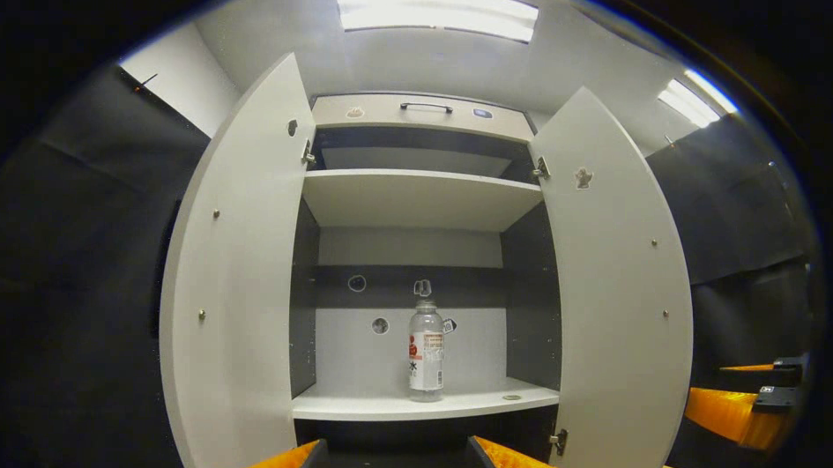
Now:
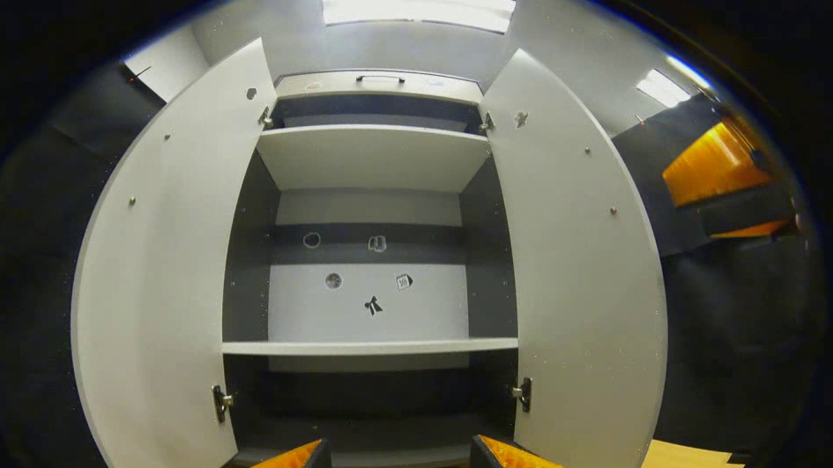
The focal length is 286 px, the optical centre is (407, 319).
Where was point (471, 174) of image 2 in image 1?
[517, 217]
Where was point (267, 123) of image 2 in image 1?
[310, 161]
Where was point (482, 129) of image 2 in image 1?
[534, 175]
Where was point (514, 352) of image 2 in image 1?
[554, 408]
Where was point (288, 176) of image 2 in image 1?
[329, 214]
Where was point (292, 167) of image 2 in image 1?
[334, 205]
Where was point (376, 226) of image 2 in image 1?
[420, 268]
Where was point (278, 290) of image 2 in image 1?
[324, 335]
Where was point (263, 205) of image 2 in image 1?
[306, 246]
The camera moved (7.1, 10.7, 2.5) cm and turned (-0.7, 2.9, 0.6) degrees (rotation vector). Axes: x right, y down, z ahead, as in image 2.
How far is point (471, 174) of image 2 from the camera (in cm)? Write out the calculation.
Same point in image 1: (517, 217)
Lens distortion: too large to triangulate
Depth ≈ 58.1 cm
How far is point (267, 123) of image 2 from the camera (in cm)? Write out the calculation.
Same point in image 1: (310, 161)
Lens distortion: too large to triangulate
Depth ≈ 37.0 cm
